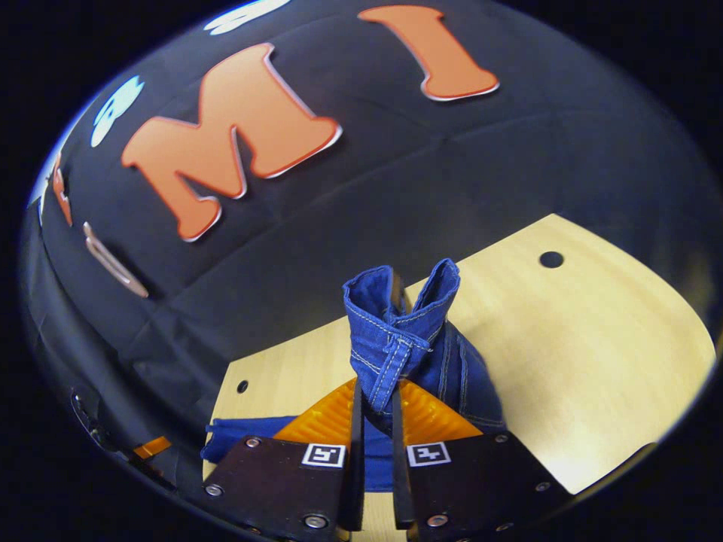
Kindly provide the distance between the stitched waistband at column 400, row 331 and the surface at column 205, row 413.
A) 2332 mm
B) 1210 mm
B
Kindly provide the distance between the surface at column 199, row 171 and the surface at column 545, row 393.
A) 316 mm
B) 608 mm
B
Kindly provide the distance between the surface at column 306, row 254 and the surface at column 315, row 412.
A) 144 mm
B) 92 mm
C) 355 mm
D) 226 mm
C
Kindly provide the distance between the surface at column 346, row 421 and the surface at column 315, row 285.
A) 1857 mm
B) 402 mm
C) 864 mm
B
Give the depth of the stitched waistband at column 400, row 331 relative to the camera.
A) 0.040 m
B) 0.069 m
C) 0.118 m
C
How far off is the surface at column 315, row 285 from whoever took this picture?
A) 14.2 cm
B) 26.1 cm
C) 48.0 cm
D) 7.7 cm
C
